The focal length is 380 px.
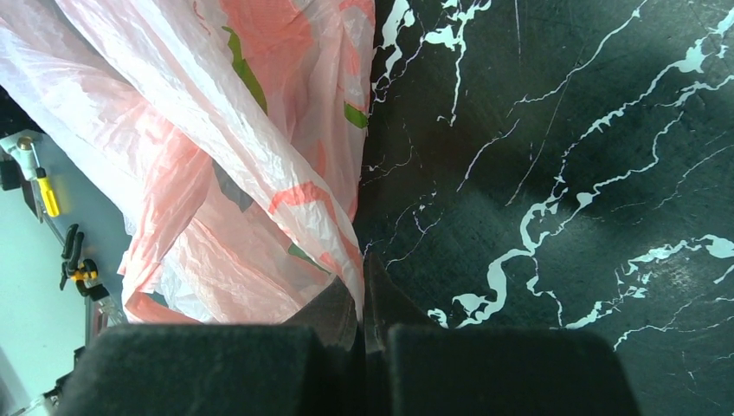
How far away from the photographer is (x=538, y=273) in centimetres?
21.2

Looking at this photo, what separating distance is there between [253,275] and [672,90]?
0.207 m

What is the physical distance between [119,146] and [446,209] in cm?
18.3

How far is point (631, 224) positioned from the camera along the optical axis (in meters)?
0.178

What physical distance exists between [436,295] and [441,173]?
0.087m

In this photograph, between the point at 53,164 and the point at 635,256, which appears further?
the point at 53,164

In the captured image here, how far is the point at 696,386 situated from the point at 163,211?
26.8 centimetres

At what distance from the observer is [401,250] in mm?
265

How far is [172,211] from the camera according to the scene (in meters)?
0.168

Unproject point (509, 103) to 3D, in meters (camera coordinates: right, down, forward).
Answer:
(0.074, -0.056, 0.194)

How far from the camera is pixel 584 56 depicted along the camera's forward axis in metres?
0.169

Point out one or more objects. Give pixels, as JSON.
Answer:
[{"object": "thin film", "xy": [216, 174]}]

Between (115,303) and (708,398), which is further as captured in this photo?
(115,303)

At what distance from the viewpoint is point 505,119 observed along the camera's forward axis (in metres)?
0.197

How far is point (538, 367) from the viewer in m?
0.032

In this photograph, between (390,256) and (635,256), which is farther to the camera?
(390,256)

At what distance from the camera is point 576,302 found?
20.5 centimetres

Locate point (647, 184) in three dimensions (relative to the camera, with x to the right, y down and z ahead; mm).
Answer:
(128, -13, 170)
